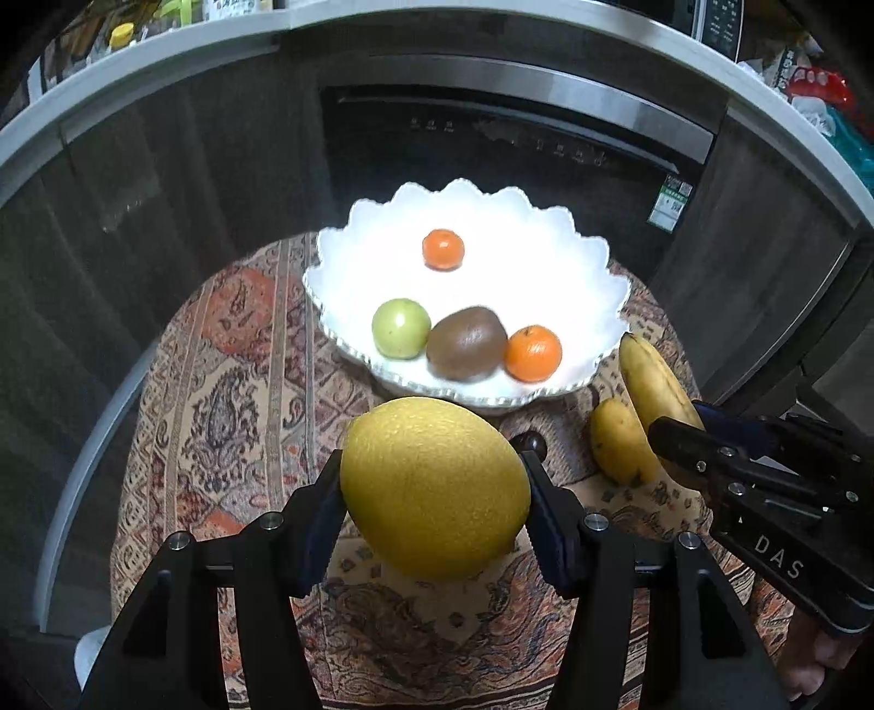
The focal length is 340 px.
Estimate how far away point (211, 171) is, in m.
0.339
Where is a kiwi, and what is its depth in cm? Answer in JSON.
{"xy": [467, 343], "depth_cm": 24.2}
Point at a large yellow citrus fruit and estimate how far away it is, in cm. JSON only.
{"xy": [434, 485], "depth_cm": 7.9}
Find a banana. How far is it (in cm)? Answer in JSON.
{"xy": [653, 382], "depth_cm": 14.9}
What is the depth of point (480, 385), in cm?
27.0
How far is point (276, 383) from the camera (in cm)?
27.5
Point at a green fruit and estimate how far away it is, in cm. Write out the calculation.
Location: (401, 328)
Edge pixels: (401, 298), (401, 360)
Size in the image = 360 - 298 = 62 px
Physical size ≈ 4.9 cm
Depth = focal length · physical size / size in the image = 340 · 4.9 / 62 = 26.9 cm
